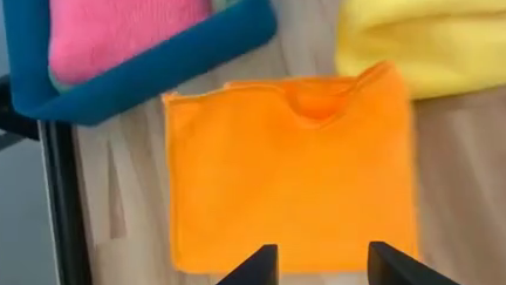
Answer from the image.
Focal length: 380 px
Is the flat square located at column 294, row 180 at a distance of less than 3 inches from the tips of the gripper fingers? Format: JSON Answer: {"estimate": false}
